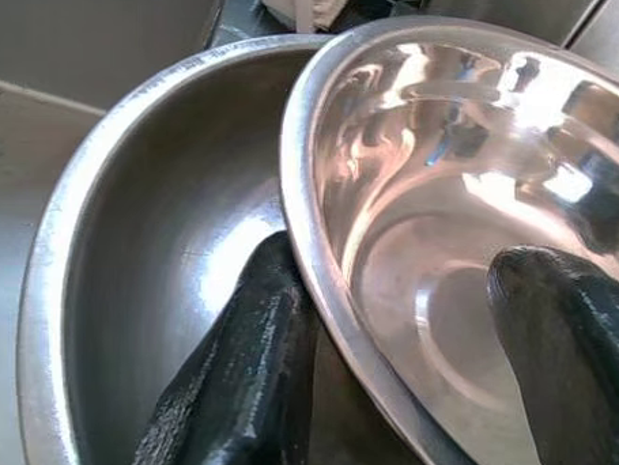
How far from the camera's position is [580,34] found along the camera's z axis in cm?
20.2

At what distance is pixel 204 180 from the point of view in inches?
5.41

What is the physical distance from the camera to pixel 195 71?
0.132 m

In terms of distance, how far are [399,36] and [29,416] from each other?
0.354ft

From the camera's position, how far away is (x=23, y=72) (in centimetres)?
47.4

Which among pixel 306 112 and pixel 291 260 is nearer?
pixel 291 260

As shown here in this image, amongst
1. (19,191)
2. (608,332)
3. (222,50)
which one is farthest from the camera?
(19,191)

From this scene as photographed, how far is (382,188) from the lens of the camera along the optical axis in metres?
0.145

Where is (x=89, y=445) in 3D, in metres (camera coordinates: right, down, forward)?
(-0.033, 0.032, 0.082)

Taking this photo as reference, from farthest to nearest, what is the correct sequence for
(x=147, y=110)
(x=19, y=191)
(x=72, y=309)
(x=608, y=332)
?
1. (x=19, y=191)
2. (x=147, y=110)
3. (x=72, y=309)
4. (x=608, y=332)

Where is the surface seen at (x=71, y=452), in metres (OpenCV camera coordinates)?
(-0.034, 0.031, 0.078)

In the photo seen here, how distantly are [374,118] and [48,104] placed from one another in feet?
1.428

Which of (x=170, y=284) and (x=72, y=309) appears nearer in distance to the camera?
(x=72, y=309)

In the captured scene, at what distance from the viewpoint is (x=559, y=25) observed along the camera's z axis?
20.3cm

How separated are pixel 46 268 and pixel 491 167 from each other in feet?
0.393

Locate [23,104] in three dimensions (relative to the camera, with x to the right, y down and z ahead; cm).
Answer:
(-24.6, -11.0, 47.8)

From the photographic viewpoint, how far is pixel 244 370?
0.062 metres

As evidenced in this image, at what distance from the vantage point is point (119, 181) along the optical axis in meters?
0.112

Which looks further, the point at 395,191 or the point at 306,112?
the point at 395,191

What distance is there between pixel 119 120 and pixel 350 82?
51mm

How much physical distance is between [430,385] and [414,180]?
5.6 centimetres

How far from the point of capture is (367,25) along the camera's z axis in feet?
0.420
